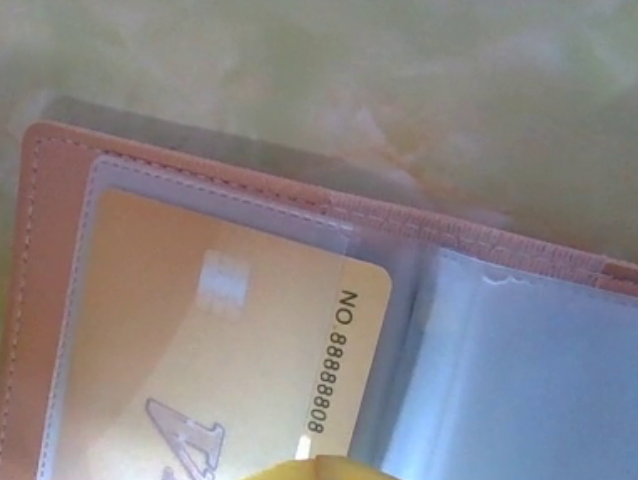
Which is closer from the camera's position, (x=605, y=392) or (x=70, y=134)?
(x=605, y=392)

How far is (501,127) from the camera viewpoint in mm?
104

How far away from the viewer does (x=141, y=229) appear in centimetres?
11.9

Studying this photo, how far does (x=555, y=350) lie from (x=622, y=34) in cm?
4.9

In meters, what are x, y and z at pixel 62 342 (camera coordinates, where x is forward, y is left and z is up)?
(0.127, 0.051, -0.020)

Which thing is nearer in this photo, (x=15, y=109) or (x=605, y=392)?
(x=605, y=392)

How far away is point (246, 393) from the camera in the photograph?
118 mm

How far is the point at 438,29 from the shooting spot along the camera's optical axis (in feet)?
0.345

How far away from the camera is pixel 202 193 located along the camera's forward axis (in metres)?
0.116

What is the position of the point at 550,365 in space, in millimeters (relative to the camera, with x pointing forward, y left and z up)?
(104, -37, -20)

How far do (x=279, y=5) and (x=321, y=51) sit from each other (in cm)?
1.1

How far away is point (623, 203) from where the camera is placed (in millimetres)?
101

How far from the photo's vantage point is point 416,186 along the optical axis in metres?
0.109

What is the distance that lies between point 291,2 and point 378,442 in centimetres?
7.7

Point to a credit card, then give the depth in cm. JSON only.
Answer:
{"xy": [201, 352], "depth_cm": 11.9}

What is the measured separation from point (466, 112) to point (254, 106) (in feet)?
0.119

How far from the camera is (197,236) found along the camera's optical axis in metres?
0.117
